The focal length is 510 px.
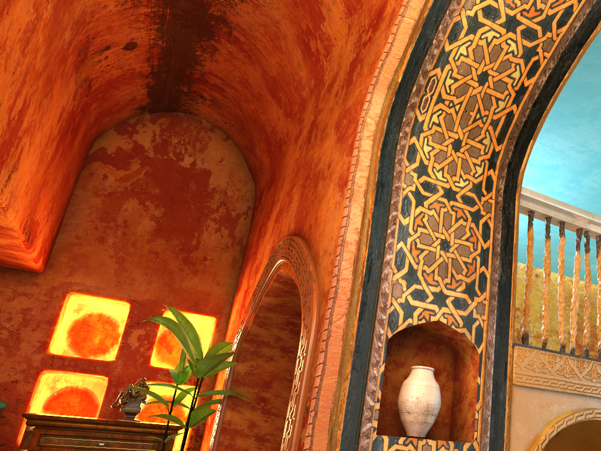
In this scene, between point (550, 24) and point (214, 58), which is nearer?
point (550, 24)

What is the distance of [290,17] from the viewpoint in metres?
5.14

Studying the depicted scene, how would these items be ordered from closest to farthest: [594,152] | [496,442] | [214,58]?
[496,442], [594,152], [214,58]

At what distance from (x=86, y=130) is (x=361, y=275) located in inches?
189

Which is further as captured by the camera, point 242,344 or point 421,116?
point 242,344

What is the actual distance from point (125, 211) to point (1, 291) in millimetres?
1499

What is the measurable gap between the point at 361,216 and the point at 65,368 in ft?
15.5

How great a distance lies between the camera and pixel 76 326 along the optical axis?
7194 mm

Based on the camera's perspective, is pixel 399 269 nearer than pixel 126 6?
Yes

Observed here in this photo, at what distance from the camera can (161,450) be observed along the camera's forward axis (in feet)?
17.3

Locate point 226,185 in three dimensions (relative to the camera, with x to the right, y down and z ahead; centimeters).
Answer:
(-99, -53, 748)

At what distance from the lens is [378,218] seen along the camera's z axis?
2944 millimetres

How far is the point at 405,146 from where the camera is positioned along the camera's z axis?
3.14 m

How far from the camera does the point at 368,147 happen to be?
3.07 meters

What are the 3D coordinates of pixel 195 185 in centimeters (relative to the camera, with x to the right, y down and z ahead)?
(-136, -51, 736)

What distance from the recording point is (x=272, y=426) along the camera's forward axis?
5.45m

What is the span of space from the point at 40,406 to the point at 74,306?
4.01 ft

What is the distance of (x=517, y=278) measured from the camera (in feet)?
27.8

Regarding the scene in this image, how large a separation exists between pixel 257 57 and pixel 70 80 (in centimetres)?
177

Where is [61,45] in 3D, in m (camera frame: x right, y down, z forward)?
(-1.86, -1.42, 4.76)

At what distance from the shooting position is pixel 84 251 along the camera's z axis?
6.74 meters

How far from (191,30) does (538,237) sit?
542 cm

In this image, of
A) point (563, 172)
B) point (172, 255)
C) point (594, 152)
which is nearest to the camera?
point (594, 152)
